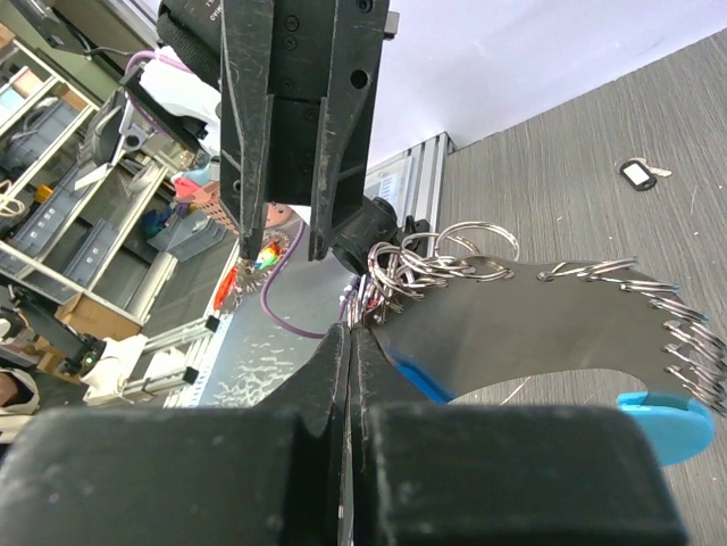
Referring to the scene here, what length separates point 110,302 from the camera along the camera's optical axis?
379.1cm

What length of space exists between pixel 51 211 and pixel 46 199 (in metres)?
0.11

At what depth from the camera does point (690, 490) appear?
31.3 cm

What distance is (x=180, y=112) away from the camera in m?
0.49

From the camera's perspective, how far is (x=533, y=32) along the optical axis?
0.63 metres

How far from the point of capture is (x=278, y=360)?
0.71m

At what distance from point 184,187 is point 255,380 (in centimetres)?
49.3

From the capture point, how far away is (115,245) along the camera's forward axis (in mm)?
3709

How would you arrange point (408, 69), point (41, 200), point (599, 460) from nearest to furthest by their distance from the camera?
point (599, 460) → point (408, 69) → point (41, 200)

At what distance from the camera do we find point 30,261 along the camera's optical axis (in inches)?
124.65

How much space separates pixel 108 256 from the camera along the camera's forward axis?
364.9 cm

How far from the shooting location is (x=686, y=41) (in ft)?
1.90

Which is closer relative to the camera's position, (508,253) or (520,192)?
(508,253)

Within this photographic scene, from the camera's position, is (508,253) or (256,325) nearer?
(508,253)

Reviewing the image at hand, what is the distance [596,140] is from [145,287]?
410.2cm

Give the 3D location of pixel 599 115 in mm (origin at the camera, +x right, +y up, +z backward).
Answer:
(317, 213, -579)

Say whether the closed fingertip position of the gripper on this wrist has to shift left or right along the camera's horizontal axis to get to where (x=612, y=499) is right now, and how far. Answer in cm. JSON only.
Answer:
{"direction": "right", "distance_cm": 2.0}

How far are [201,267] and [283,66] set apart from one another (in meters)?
3.61

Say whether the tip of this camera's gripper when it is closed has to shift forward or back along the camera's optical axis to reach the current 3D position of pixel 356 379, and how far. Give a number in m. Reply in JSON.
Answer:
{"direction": "back", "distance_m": 0.055}

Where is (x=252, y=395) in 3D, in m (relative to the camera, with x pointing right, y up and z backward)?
(-0.166, -0.185, -0.705)

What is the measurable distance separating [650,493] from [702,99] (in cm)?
62.6

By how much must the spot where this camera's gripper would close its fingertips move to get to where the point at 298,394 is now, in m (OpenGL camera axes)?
(-0.009, -0.004, 0.064)

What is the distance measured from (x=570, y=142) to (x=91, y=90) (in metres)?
4.32

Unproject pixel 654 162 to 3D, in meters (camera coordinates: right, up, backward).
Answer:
(0.327, 0.127, -0.485)

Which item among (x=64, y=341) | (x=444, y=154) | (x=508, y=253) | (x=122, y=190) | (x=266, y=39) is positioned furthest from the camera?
(x=122, y=190)

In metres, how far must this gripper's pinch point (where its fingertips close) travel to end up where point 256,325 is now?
0.70

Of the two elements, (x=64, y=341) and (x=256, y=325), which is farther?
(x=64, y=341)
